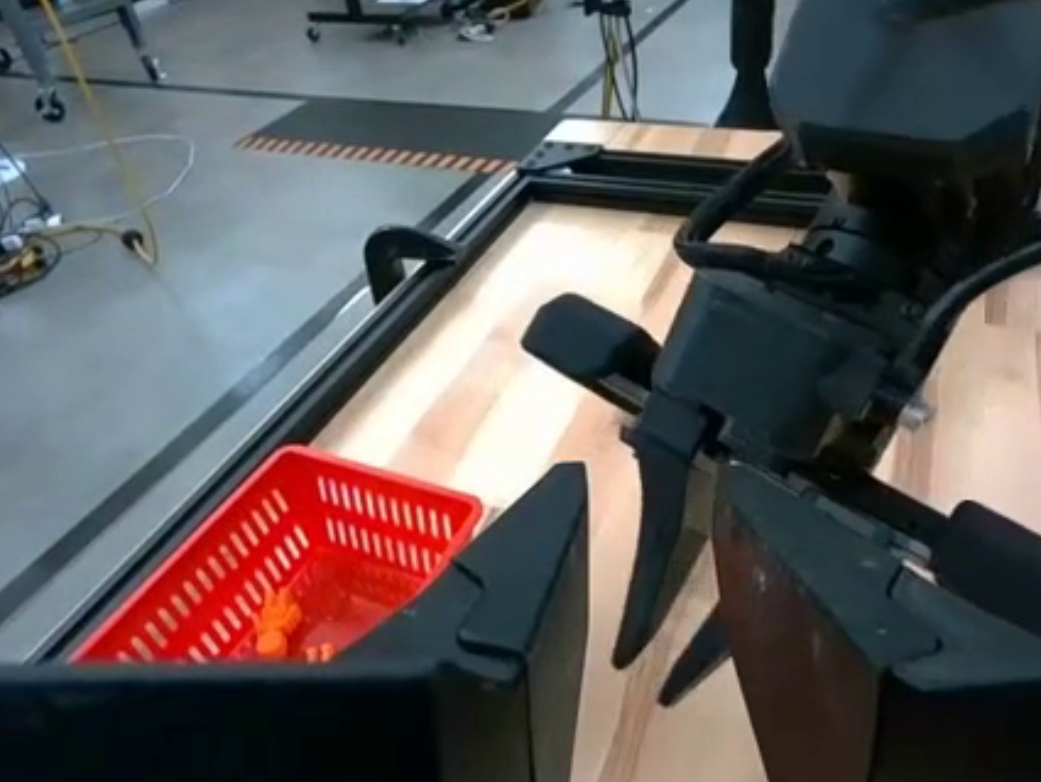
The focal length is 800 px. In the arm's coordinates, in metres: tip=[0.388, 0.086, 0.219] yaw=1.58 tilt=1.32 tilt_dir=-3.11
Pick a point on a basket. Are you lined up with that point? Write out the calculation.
Basket: at (336, 533)
Spot straight below the gripper: below the image
Gap right in the image ≈ -0.145 m
Gap up in the image ≈ 0.191 m
Image right, in the arm's axes = (cos(yaw), sin(yaw)) = (cos(1.58), sin(1.58)) = (-0.009, 1.000)
Image up, in the arm's axes = (-sin(yaw), cos(yaw)) = (-1.000, -0.009)
Move = gap right · image right + gap up · image up = -0.145 · (-0.009, 1.000) + 0.191 · (-1.000, -0.009) = (-0.190, -0.147) m
Goal = tip + move = (0.388, 0.086) + (-0.190, -0.147) = (0.198, -0.061) m
Distance to move = √((-0.190)² + (-0.147)²) = 0.240 m
Lined up (within 0.02 m)? 0.240 ≥ 0.02, so no
